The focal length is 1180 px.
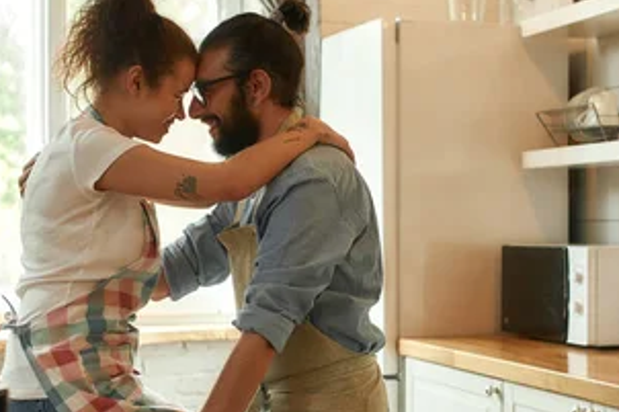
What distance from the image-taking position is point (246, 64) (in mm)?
2127

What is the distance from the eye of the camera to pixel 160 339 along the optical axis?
12.6 feet

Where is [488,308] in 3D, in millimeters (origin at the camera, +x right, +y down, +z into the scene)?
(552, 316, 3636)

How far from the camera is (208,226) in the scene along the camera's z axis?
2.33 meters

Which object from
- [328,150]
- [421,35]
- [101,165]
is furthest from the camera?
[421,35]

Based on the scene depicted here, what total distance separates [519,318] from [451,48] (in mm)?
839

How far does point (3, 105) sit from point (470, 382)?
1946 mm

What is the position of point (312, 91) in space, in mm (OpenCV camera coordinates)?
(10, -370, 3845)

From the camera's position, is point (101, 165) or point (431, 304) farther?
point (431, 304)

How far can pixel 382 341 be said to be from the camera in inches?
86.4

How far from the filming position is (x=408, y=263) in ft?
11.7

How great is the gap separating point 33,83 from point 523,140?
1696 mm

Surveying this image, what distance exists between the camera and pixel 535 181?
371cm

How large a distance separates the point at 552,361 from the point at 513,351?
0.24 metres

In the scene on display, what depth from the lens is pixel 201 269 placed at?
7.70 ft

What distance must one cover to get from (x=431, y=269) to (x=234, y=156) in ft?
5.37

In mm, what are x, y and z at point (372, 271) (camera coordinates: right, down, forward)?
(113, 119, 2133)

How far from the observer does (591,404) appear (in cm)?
258

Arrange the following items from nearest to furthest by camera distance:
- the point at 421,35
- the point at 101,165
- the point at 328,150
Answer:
the point at 101,165
the point at 328,150
the point at 421,35

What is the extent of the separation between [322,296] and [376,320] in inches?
57.9

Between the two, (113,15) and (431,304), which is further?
(431,304)

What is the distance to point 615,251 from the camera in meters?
3.22
